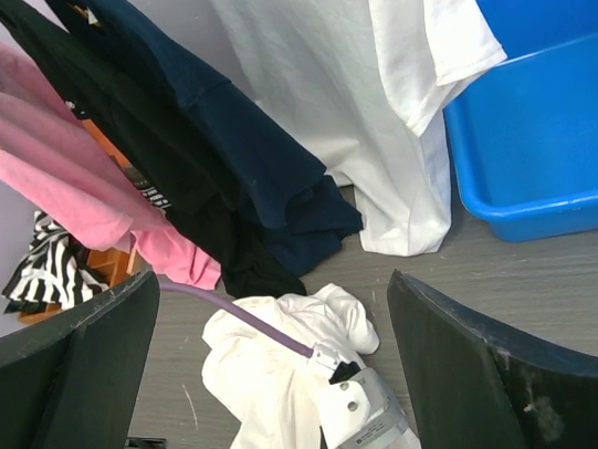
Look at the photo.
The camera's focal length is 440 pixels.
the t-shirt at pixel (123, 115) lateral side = Left.
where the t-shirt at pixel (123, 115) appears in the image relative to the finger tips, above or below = Above.
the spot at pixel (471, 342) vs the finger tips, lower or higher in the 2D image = Lower.
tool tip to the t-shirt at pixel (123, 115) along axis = 315mm.
